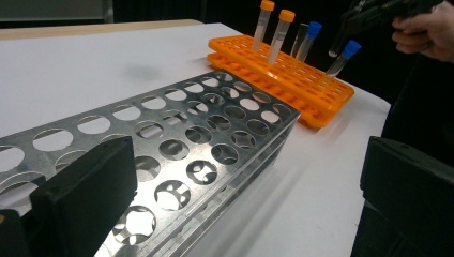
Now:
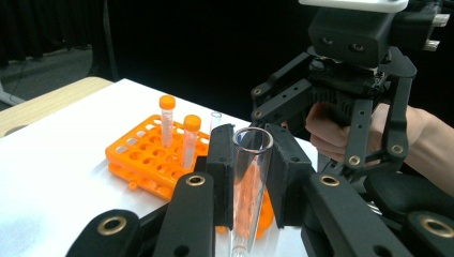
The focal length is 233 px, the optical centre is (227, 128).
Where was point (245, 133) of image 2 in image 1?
moved
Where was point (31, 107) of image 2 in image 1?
[152, 25]
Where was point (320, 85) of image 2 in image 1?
moved
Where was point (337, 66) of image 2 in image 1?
moved
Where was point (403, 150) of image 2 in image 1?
moved
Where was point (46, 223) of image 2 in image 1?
[163, 74]
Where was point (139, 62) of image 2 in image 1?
hidden
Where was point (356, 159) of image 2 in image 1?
moved
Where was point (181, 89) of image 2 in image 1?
hidden
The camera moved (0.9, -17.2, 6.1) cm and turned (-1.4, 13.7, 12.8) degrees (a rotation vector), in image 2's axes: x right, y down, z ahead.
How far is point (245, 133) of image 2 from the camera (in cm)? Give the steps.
In image 1: it moved, so can't triangulate
Depth by eye ≈ 9.0 cm
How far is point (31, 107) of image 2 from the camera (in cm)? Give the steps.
In image 1: (152, 25)
Lens distortion: small
Corrected for the turn = (152, 25) rotated by (1.4, -13.7, -12.8) degrees = (57, 33)
Disparity in y = 33 - 107 = -74 px
Pixels from centre = 33 - 128 = -95 px
Depth = (focal length · move down - pixels from centre · move ahead) / disparity = (233 · (-17.2) - (-95) · 6.1) / (-74) = (-4007.6 - (-579.5)) / (-74) = -3428.1 / (-74) = 46.3 cm
